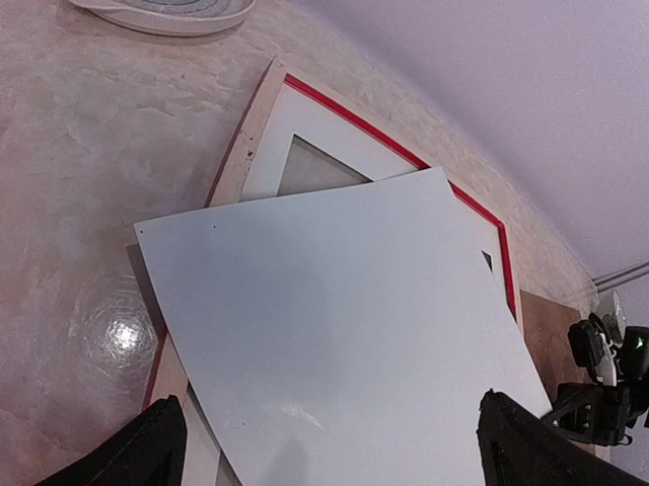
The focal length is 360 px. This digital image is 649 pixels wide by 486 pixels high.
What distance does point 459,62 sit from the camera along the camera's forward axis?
16.14 inches

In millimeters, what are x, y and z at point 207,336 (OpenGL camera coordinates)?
(-59, -46, -169)

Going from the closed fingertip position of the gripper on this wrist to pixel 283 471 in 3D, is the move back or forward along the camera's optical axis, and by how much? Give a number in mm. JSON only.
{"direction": "forward", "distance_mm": 66}

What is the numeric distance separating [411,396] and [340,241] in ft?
0.384

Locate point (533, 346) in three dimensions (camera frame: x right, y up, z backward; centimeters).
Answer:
(25.7, -12.7, -37.8)

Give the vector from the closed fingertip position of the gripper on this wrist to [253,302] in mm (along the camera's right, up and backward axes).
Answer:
(-40, 19, -95)

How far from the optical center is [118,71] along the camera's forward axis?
200 millimetres

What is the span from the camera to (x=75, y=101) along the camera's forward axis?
0.175 metres

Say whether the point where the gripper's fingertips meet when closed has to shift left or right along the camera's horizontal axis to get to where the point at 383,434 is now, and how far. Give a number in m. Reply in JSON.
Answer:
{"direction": "right", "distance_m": 0.035}

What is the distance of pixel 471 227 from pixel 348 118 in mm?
173

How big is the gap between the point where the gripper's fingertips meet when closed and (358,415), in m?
0.116

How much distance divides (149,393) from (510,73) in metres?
0.517

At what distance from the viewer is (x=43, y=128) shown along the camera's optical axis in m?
0.158

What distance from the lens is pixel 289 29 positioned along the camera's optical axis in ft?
1.093

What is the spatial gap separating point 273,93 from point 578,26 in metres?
0.397

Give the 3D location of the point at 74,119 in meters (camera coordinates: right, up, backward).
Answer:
(-0.153, 0.075, -0.172)

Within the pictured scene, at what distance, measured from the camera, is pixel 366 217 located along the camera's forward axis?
0.266 metres

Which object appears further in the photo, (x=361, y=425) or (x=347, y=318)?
(x=347, y=318)

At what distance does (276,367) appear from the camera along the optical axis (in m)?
0.182

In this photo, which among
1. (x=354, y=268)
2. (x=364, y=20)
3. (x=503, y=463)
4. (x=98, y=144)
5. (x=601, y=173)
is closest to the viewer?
(x=503, y=463)

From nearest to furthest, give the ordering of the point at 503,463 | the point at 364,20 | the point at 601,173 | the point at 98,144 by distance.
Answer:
the point at 503,463
the point at 98,144
the point at 364,20
the point at 601,173

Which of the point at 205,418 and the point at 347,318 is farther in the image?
the point at 347,318

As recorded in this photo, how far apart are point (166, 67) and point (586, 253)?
0.857 m

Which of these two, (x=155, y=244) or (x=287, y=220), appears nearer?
(x=155, y=244)

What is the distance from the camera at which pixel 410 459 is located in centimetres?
20.3

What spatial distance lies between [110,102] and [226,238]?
12.1 centimetres

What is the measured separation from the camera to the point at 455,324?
27.5 cm
